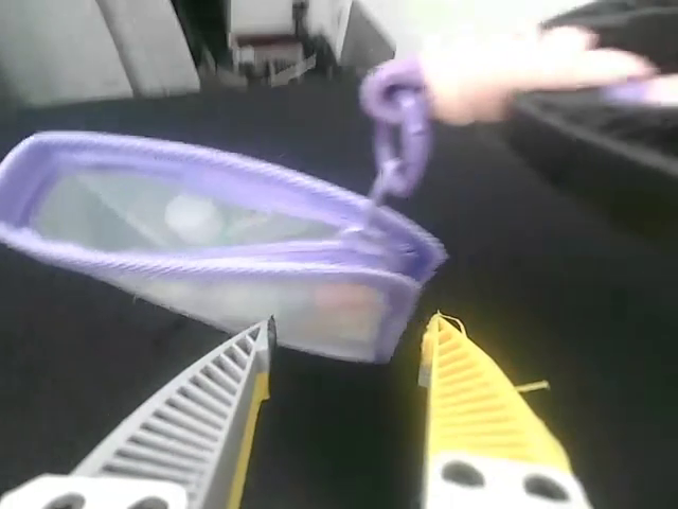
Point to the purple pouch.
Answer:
[213, 244]

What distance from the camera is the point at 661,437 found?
0.313 m

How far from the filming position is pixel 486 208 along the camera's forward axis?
1.575 feet

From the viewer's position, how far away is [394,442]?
1.024 ft

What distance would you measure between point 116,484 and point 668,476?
1.123 ft

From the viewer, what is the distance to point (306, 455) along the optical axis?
1.011 feet

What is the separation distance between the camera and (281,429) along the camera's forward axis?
12.57 inches

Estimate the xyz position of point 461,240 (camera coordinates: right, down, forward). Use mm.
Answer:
(114, -15, 447)

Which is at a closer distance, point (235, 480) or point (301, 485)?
point (235, 480)

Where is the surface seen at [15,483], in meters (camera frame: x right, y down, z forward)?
(-0.197, 0.138, 0.289)

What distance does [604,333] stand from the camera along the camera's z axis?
1.221ft

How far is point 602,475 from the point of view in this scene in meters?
0.297

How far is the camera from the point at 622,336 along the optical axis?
370mm

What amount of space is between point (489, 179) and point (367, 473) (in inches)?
13.34

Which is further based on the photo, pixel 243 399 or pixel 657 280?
pixel 657 280

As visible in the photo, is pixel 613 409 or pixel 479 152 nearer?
pixel 613 409

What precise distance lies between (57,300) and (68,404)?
0.101 m

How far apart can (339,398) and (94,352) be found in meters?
0.186
